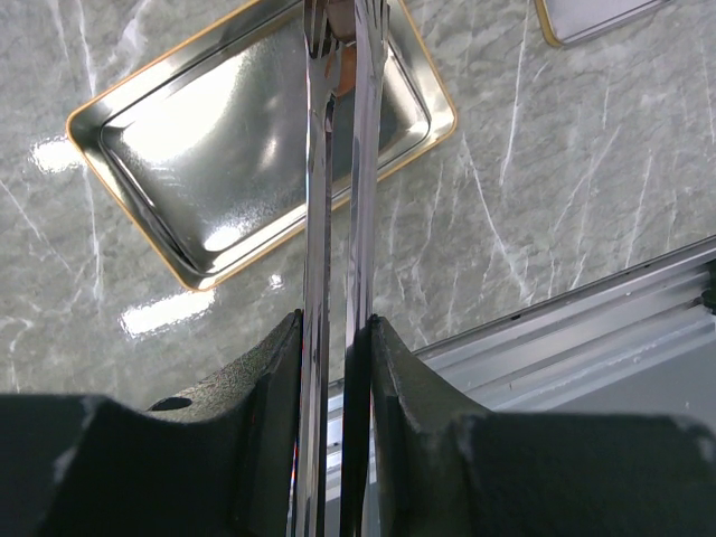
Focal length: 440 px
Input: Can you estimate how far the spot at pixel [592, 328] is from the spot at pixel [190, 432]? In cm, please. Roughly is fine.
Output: about 40 cm
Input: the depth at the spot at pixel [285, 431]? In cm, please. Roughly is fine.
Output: about 11 cm
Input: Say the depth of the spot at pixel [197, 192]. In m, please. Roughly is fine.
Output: about 0.29 m
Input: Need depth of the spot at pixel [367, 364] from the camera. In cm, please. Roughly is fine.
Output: about 13 cm
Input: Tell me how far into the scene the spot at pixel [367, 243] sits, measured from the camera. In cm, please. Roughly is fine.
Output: about 15 cm
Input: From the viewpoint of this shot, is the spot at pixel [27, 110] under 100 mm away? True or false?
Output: false
